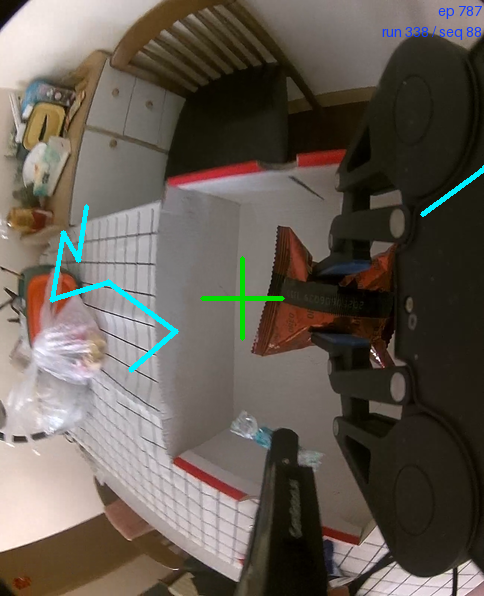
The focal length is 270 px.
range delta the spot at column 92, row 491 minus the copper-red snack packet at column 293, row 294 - 30.2 inches
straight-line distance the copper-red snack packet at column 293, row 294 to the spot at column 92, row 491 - 54.7 inches
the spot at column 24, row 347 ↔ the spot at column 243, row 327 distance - 22.4 inches
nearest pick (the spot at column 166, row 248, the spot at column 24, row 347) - The spot at column 166, row 248
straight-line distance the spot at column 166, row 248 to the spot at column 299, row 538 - 8.8 inches
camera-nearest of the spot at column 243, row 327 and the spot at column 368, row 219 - The spot at column 368, row 219
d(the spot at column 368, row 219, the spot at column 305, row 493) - 4.1 inches
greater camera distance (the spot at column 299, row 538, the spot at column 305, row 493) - The spot at column 305, row 493
